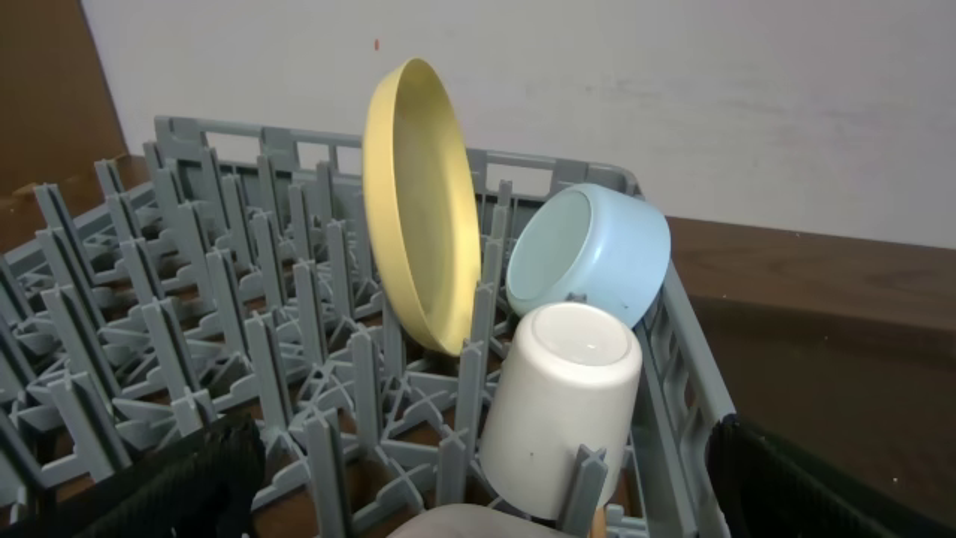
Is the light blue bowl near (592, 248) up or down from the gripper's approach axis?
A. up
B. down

B

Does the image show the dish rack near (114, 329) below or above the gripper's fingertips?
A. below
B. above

B

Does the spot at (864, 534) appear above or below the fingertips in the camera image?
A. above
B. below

B

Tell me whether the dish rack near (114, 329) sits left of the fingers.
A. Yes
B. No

A

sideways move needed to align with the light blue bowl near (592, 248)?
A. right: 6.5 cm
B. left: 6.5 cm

A

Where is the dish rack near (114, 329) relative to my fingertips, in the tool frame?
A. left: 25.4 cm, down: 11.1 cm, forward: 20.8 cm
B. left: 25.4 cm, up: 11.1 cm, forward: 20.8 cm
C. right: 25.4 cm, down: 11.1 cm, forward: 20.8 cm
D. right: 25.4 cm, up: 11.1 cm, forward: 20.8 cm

A

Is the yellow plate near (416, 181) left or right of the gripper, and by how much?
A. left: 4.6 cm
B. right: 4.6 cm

A

